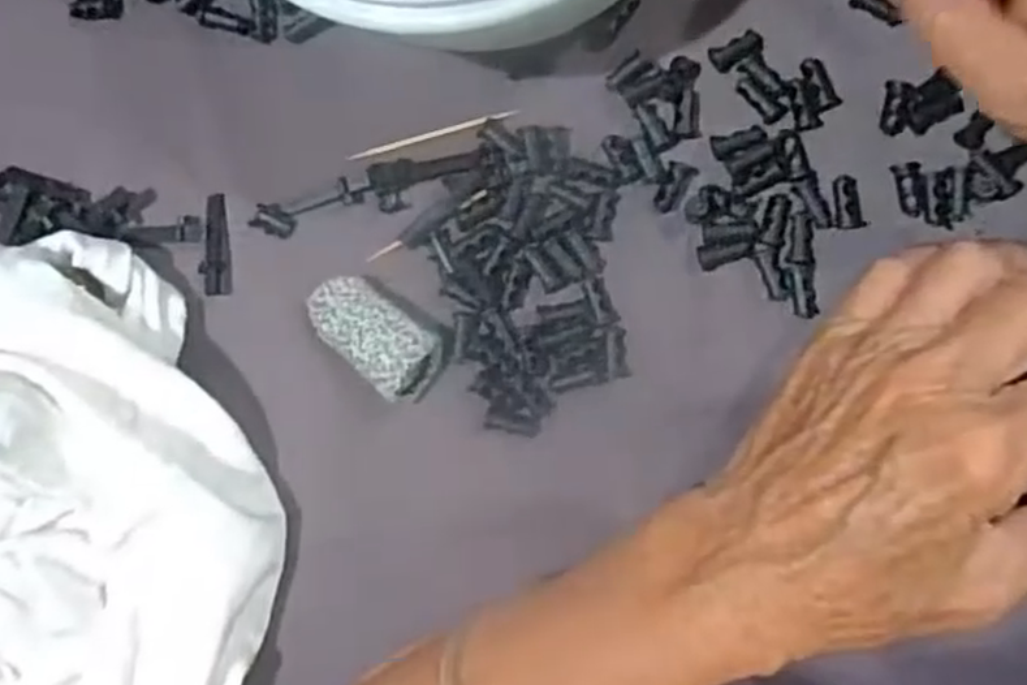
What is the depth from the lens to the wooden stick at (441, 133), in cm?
31.6
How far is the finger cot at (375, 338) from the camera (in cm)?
30.7
